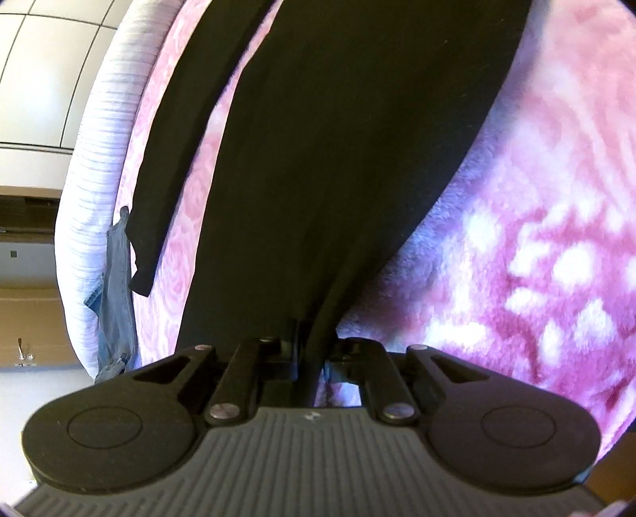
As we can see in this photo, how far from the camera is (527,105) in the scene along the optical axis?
0.301 ft

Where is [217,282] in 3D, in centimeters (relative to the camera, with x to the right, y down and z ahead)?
(-8.1, 1.7, 23.2)

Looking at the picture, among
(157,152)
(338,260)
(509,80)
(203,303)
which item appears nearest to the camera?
(509,80)

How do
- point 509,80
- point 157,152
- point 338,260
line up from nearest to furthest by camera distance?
1. point 509,80
2. point 338,260
3. point 157,152

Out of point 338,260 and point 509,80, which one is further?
point 338,260

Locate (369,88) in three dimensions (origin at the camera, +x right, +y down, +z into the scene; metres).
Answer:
(0.027, -0.091, 0.134)

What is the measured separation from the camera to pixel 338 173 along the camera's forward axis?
0.498 ft

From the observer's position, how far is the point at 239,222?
210mm

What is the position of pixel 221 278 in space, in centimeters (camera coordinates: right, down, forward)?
(-7.6, 1.2, 22.7)

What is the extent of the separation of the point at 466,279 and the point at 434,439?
8.1cm

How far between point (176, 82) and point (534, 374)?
0.475 metres

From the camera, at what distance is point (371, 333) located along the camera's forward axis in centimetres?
14.5

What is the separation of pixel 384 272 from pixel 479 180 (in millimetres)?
62

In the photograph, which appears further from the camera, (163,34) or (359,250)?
(163,34)

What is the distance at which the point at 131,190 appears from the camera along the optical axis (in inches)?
19.18

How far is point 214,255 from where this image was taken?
23.5 centimetres

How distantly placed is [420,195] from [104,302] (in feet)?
2.147

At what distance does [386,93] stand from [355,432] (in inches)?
5.62

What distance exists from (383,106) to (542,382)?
0.146 meters

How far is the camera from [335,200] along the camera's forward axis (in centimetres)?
15.4

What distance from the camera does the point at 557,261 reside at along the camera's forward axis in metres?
0.089

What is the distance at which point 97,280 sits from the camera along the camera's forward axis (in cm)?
61.7

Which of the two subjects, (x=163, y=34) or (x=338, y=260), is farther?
(x=163, y=34)
